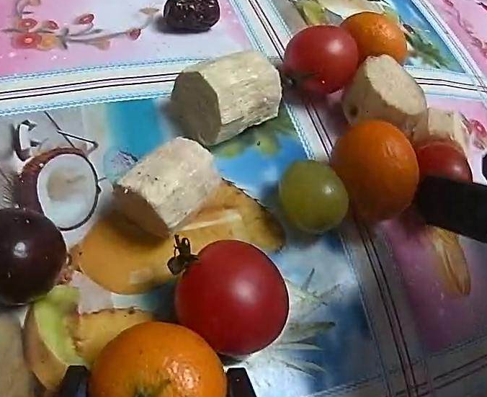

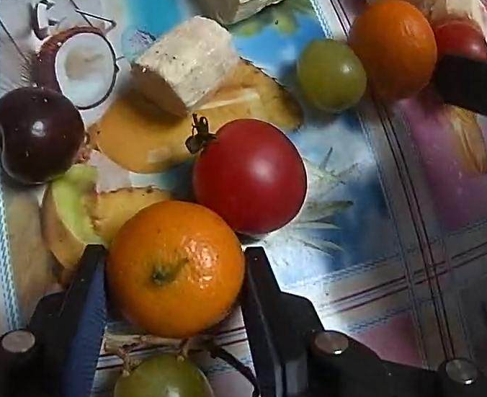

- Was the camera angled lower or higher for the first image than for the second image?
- Higher
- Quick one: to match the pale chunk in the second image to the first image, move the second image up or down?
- Down
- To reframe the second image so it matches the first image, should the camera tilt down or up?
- Up
